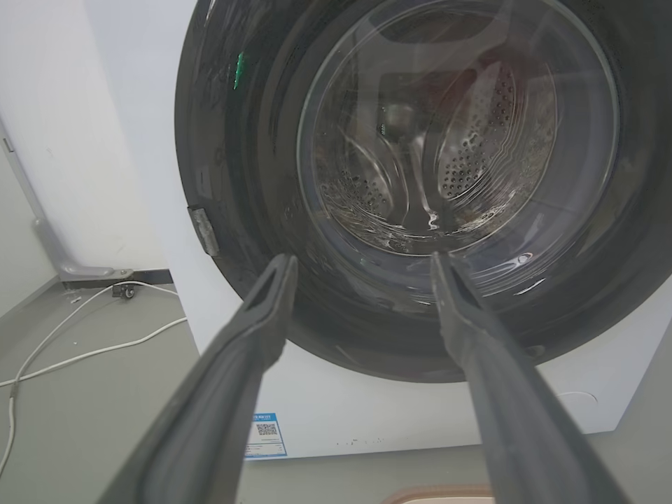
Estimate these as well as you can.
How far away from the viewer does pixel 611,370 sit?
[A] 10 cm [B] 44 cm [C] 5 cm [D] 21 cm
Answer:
[B] 44 cm
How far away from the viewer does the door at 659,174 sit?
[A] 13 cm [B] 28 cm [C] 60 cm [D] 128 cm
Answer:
[B] 28 cm
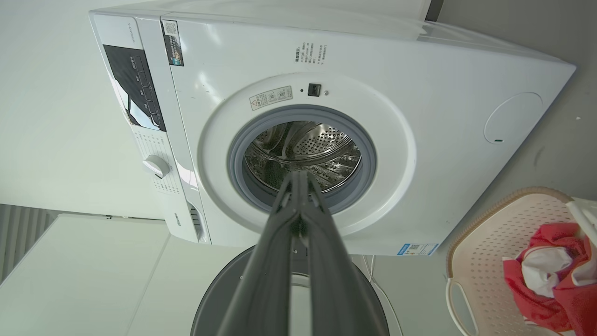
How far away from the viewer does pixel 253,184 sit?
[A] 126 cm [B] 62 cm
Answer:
[B] 62 cm
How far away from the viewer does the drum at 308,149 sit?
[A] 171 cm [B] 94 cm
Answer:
[B] 94 cm
